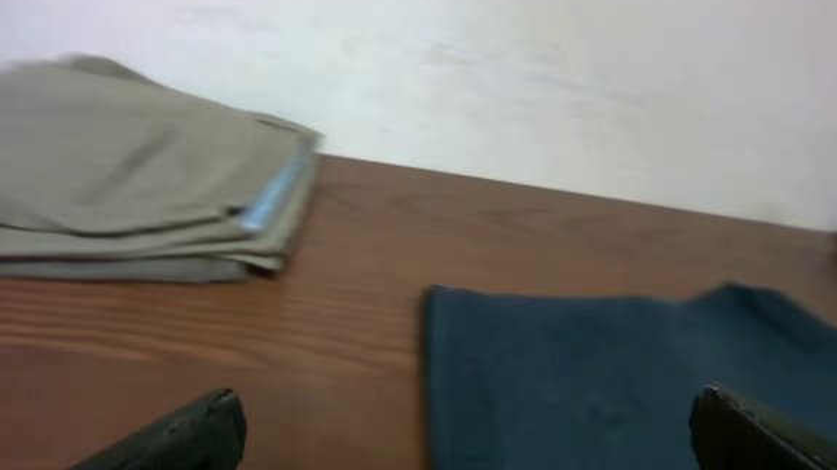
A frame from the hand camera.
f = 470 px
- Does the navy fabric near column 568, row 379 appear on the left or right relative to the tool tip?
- Right.
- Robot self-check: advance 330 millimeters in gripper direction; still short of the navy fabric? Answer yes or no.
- No.
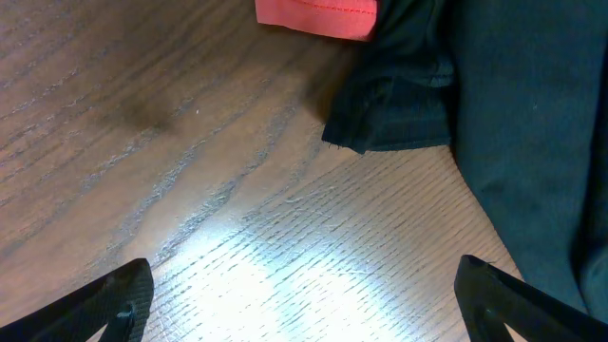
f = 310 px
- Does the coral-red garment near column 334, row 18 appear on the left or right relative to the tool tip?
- Right.
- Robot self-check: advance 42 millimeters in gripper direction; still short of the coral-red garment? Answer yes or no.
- Yes.
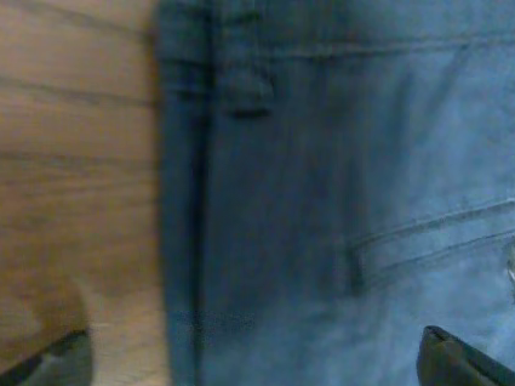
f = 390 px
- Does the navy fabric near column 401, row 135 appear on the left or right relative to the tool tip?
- Right.
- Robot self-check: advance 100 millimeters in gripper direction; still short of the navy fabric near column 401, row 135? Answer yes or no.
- No.
